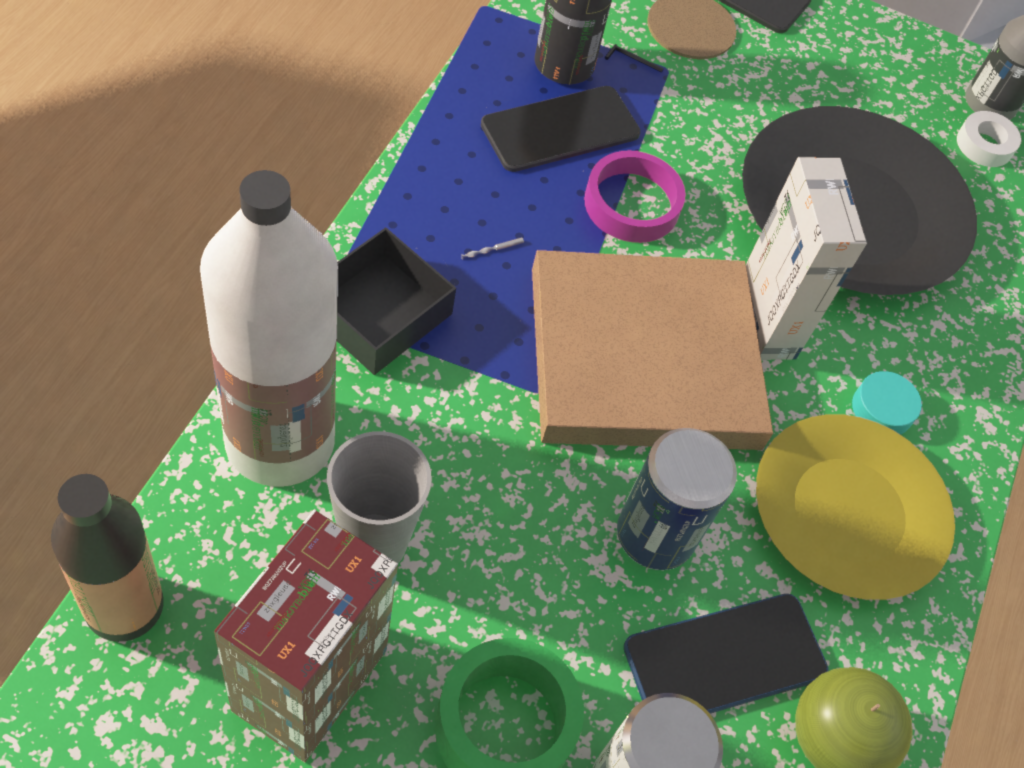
Operator: At what distance from the camera does the phone at <559, 128> appear? A rough figure will do. Use a full sentence.
Robot: In this image, the depth of the phone at <559, 128> is roughly 1.2 m.
Operator: the depth at the box at <803, 256>? A rough figure will do. Use a full sentence.
Robot: The camera sees the box at <803, 256> at a depth of 1.0 m.
Operator: the surface at <584, 260> further from lens than the surface at <149, 13>
Answer yes or no.
Robot: no
Operator: Is the surface at <10, 629> set back farther from the camera than the surface at <31, 92>? Answer yes or no.
Robot: no
Operator: what's the gap in depth from the surface at <53, 595> to the surface at <55, 46>
A rough figure will do. Use a full sentence.
Robot: The additional distance from the camera to the surface at <55, 46>, beyond the surface at <53, 595>, is 0.5 m.
Operator: Where along the depth axis is the surface at <948, 259>, counting from the camera? A rough figure will do. Use a full sentence.
Robot: From where the picture was taken, the surface at <948, 259> is about 1.2 m away.
Operator: If you measured straight from the phone at <559, 128> to the surface at <948, 259> with a ruler, what would you get? A rough figure will do. Use a full sentence.
Robot: A string stretched from the phone at <559, 128> to the surface at <948, 259> would measure 0.4 m.
